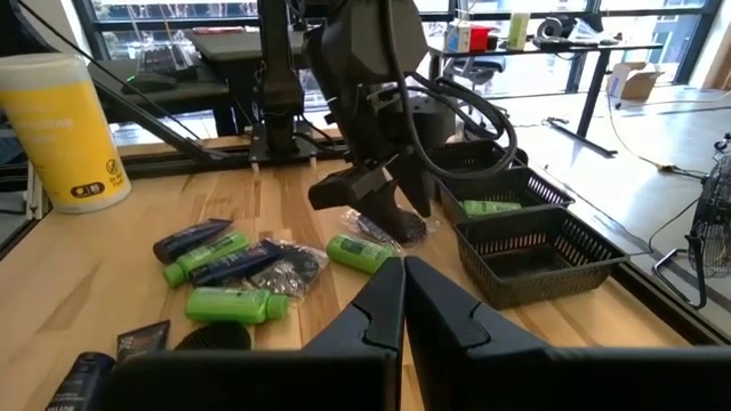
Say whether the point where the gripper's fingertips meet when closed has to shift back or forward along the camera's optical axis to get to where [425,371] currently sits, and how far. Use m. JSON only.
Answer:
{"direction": "back", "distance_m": 0.028}

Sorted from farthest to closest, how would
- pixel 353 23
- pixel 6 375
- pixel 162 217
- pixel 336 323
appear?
pixel 162 217 → pixel 6 375 → pixel 353 23 → pixel 336 323

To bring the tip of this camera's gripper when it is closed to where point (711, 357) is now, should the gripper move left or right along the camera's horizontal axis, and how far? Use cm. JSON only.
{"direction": "right", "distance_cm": 2.2}

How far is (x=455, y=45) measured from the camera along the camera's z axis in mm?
2272

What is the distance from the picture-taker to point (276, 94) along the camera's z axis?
62.7cm

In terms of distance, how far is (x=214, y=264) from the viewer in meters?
0.417

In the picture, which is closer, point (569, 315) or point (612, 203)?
point (569, 315)

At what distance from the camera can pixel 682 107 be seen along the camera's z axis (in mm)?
3871

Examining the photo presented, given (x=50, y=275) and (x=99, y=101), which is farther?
(x=99, y=101)

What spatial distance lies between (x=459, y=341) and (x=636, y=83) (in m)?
4.968

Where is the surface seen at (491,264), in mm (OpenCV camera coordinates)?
(144, 72, 453)

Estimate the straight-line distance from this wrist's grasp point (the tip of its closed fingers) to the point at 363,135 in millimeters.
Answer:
247

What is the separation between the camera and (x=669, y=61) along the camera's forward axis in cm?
435.0

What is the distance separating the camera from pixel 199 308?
1.186ft

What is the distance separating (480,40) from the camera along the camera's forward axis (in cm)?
226.9

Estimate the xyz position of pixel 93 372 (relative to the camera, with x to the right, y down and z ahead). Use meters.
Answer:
(-0.226, 0.135, 0.297)

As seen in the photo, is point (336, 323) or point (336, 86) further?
point (336, 86)

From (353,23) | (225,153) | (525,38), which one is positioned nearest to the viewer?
(353,23)

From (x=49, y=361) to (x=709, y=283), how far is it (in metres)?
2.165

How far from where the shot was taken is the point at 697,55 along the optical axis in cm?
436.5

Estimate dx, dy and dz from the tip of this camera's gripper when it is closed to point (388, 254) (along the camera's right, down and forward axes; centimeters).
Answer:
(0.8, 3.9, 32.9)

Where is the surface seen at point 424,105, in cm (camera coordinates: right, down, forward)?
(4.4, -8.7, 32.3)

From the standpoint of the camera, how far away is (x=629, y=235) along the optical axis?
1918 millimetres

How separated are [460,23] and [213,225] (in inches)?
87.04

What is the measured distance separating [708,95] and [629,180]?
10.134 feet

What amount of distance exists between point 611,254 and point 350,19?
14.13 inches

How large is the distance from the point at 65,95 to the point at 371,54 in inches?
18.22
